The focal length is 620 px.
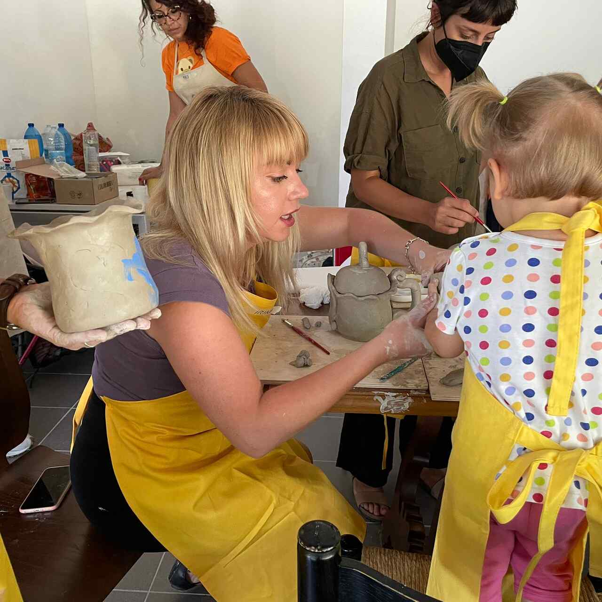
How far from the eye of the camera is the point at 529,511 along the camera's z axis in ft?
3.78

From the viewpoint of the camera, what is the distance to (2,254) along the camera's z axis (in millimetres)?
1824

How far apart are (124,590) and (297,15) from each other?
13.9 ft

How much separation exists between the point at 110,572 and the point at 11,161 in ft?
9.72

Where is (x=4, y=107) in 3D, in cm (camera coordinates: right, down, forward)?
(-193, -126, 407)

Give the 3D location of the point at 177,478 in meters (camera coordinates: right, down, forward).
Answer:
(-0.28, 0.40, 1.39)

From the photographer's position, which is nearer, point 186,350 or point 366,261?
point 186,350

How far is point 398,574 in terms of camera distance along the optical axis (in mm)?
1267

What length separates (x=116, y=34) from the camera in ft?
16.5

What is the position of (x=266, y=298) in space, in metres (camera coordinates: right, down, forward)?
(-0.09, -0.01, 1.62)

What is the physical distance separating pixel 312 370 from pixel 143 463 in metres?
0.44

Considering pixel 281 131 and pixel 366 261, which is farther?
pixel 366 261

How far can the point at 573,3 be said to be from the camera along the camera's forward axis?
4.19m

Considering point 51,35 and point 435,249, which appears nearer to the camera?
point 435,249

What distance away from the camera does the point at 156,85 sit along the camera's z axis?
5.11 metres

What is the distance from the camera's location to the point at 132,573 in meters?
2.15

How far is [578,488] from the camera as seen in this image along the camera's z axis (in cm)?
111

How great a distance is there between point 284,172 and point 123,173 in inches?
118

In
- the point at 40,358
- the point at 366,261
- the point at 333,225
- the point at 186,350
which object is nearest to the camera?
the point at 186,350

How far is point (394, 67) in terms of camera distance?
2.34 metres

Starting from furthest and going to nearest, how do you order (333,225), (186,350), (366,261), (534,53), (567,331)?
1. (534,53)
2. (333,225)
3. (366,261)
4. (186,350)
5. (567,331)

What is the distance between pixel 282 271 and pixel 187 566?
2.63 feet

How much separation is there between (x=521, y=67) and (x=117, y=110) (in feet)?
10.5
